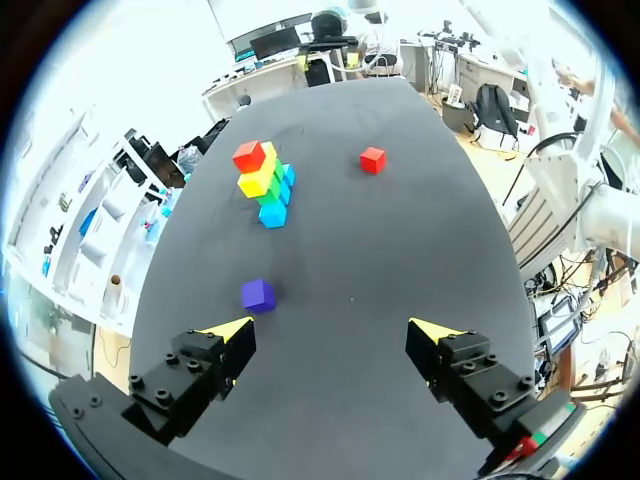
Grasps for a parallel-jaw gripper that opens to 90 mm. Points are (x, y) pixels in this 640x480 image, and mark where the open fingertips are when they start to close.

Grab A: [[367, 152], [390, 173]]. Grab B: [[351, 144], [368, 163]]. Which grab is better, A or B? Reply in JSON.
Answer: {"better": "A", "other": "finger_hits_object"}

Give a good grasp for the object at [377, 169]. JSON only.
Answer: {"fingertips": [[349, 165], [392, 173]]}

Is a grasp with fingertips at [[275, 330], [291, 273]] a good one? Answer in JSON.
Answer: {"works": false, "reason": "slips"}

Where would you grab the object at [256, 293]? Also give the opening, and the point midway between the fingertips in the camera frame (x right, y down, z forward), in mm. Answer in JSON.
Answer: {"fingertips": [[259, 277], [266, 321]], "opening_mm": 61, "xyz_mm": [-84, 68, 250]}

